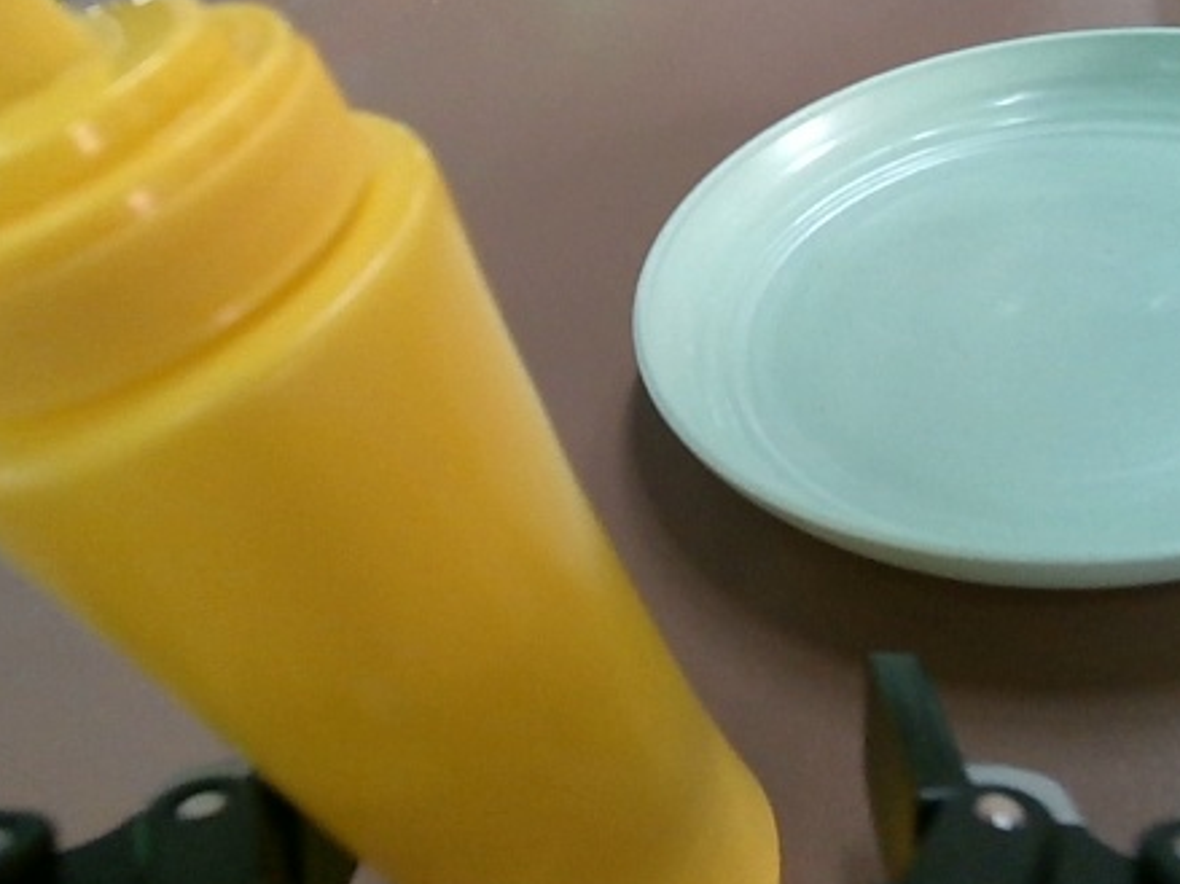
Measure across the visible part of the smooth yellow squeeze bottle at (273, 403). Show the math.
True size ≈ 4.3 cm
Edges: (90, 622), (447, 198)
Size in pixels = √((447 − 90)² + (622 − 198)²) = 554 px
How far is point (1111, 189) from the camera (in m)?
0.28
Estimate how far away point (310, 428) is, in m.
0.07
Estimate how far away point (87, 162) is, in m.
0.07
